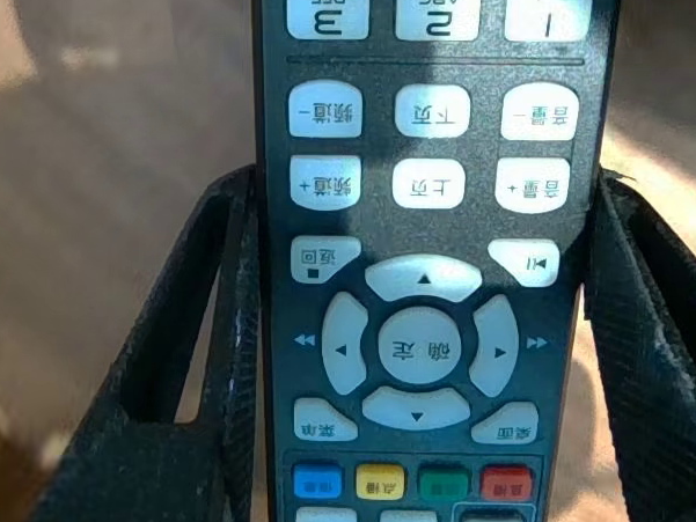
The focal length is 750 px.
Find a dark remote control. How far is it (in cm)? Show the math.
Pixel: (433, 20)
Opposite edges: (263, 204), (588, 204)
Apparent size = 588 - 263 = 325 px
Real size ≈ 4.5 cm
Distance = focal length * real size / apparent size = 750 * 4.5 / 325 = 10.4 cm
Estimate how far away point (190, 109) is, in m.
0.148
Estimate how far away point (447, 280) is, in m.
0.107
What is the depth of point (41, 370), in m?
0.167
